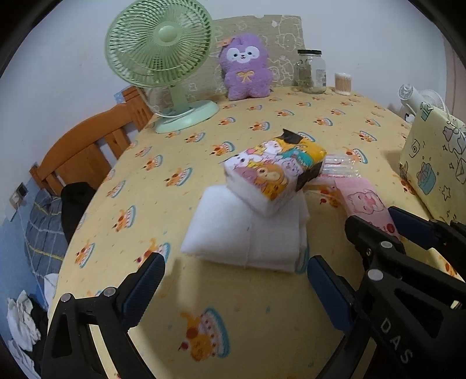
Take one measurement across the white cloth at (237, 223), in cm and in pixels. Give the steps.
True span ≈ 8.8 cm
Endpoints: (192, 218), (305, 232)
Span in the image = √((305 - 192)² + (232 - 218)²) = 114 px
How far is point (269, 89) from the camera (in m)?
0.421
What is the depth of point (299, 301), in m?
0.101
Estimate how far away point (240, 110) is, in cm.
37.1
